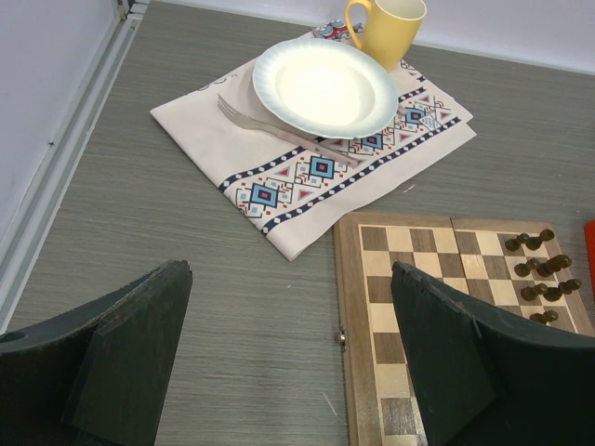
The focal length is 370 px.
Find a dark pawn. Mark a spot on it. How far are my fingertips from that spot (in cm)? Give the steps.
Where the fingertips would meet: at (290, 269), depth ≈ 14.9 cm
Dark pawn: at (534, 243), depth ≈ 43.8 cm
Ahead = object depth − fingertip depth = 43.8 − 14.9 = 28.9 cm
Right of the fingertips ≈ 28.9 cm
Down from the fingertips ≈ 0.5 cm
Distance = √(ahead² + right² + down²) = √(28.9² + 28.9² + 0.5²) = 40.9 cm
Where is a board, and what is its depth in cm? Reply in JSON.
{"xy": [461, 251], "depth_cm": 42.9}
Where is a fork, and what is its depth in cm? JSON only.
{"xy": [240, 120], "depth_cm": 49.1}
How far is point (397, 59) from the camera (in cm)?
57.4
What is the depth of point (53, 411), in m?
0.065
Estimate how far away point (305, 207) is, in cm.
44.7
